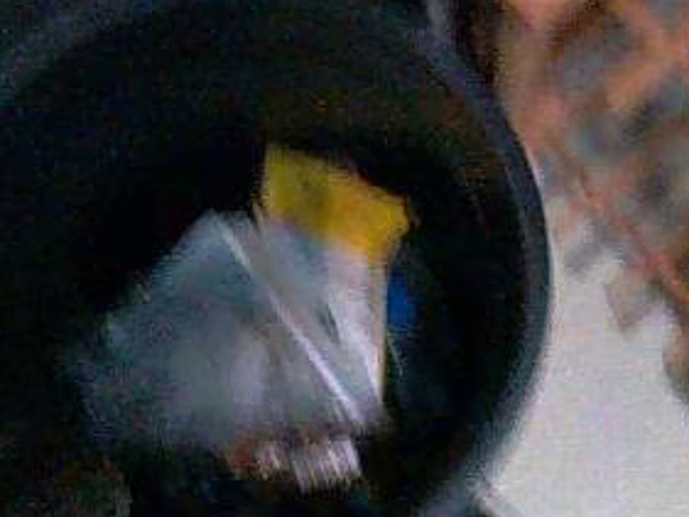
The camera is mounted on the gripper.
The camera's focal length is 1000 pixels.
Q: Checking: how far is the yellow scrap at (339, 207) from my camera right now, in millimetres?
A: 466 millimetres
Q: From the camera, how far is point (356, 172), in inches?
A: 19.0 inches
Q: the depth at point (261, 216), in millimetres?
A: 479 millimetres
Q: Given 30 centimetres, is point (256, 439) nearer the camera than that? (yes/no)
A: no
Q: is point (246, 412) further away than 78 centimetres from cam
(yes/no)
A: no
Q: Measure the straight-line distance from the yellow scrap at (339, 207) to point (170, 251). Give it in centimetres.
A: 10.3 centimetres
